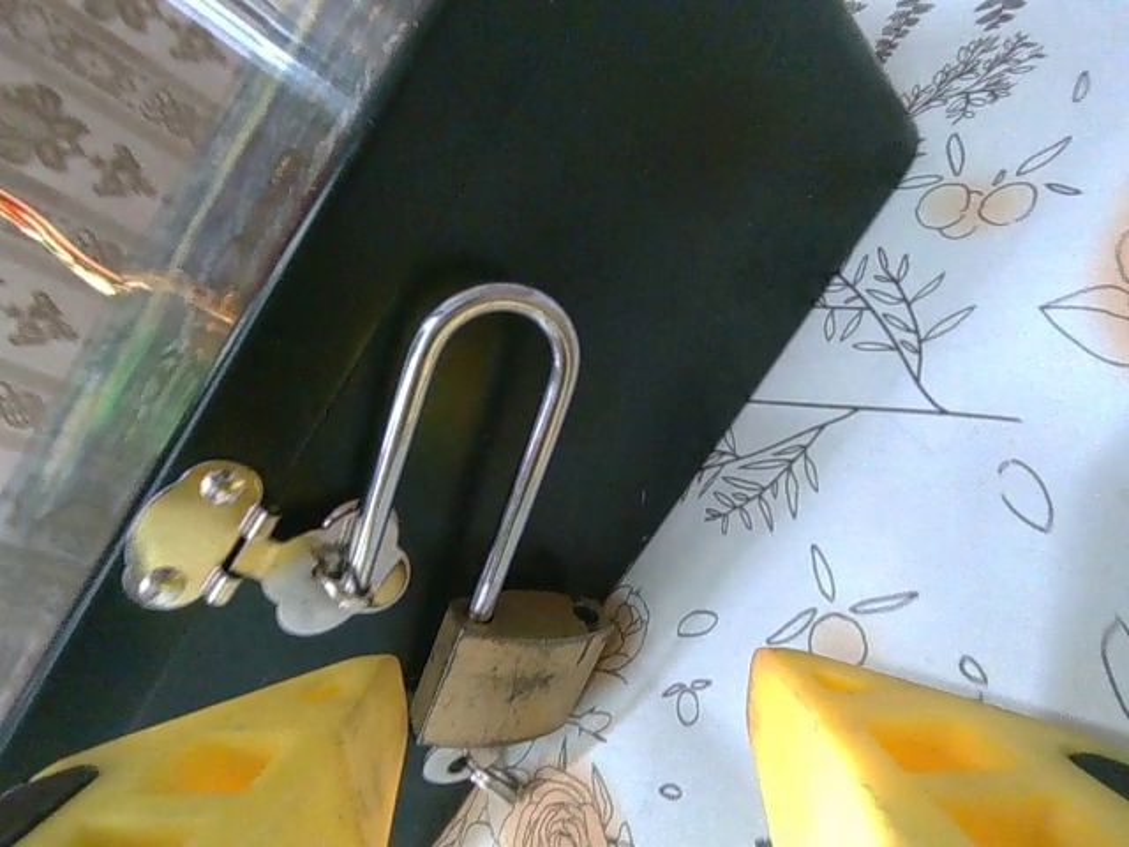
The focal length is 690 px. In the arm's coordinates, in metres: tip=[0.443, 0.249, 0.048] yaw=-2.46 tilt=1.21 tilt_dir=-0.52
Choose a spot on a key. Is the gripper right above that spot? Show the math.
Key: at (461, 772)
Going straight down, the gripper lands at: (712, 721)
Offset right in the image: about -0.054 m
Offset up in the image: about -0.003 m
Image right, in the arm's axes = (cos(yaw), sin(yaw)) = (cos(-2.46), sin(-2.46)) = (-0.777, -0.630)
Image up, in the arm's axes = (-sin(yaw), cos(yaw)) = (0.630, -0.777)
Move = offset right * image right + offset up * image up = -0.054 * (-0.777, -0.630) + (-0.003) * (0.630, -0.777) = (0.040, 0.036) m
Goal = tip + move = (0.443, 0.249) + (0.040, 0.036) = (0.483, 0.285) m
Length of the move = sqrt(0.040^2 + 0.036^2) = 0.054 m
Lined up (within 0.02 m)? 0.054 >= 0.02, so no
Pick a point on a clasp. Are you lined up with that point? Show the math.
Clasp: at (265, 563)
Going straight down, the gripper lands at: (712, 721)
Offset right in the image: about -0.025 m
Offset up in the image: about 0.014 m
Image right, in the arm's axes = (cos(yaw), sin(yaw)) = (cos(-2.46), sin(-2.46)) = (-0.777, -0.630)
Image up, in the arm's axes = (-sin(yaw), cos(yaw)) = (0.630, -0.777)
Move = offset right * image right + offset up * image up = -0.025 * (-0.777, -0.630) + 0.014 * (0.630, -0.777) = (0.028, 0.005) m
Goal = tip + move = (0.443, 0.249) + (0.028, 0.005) = (0.471, 0.254) m
Length of the move = sqrt(0.028^2 + 0.005^2) = 0.028 m
Lined up (within 0.02 m)? 0.028 >= 0.02, so no
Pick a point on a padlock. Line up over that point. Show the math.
Padlock: at (514, 667)
Going straight down, the gripper lands at: (712, 721)
Offset right in the image: about -0.022 m
Offset up in the image: about 0.009 m
Image right, in the arm's axes = (cos(yaw), sin(yaw)) = (cos(-2.46), sin(-2.46)) = (-0.777, -0.630)
Image up, in the arm's axes = (-sin(yaw), cos(yaw)) = (0.630, -0.777)
Move = offset right * image right + offset up * image up = -0.022 * (-0.777, -0.630) + 0.009 * (0.630, -0.777) = (0.023, 0.007) m
Goal = tip + move = (0.443, 0.249) + (0.023, 0.007) = (0.466, 0.256) m
Length of the move = sqrt(0.023^2 + 0.007^2) = 0.024 m
Lined up before the move (within 0.02 m)? 0.024 >= 0.02, so no
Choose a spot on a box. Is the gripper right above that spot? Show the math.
Box: at (635, 212)
Going straight down, the gripper lands at: (712, 721)
Offset right in the image: about 0.028 m (as if seen from straight overhead; perspective puts the point's pixel left of the landing spot)
Offset up in the image: about 0.060 m
Image right, in the arm's axes = (cos(yaw), sin(yaw)) = (cos(-2.46), sin(-2.46)) = (-0.777, -0.630)
Image up, in the arm's axes = (-sin(yaw), cos(yaw)) = (0.630, -0.777)
Move = offset right * image right + offset up * image up = 0.028 * (-0.777, -0.630) + 0.060 * (0.630, -0.777) = (0.016, -0.064) m
Goal = tip + move = (0.443, 0.249) + (0.016, -0.064) = (0.459, 0.185) m
Length of the move = sqrt(0.016^2 + (-0.064)^2) = 0.066 m
Lined up (within 0.02 m)? 0.066 >= 0.02, so no
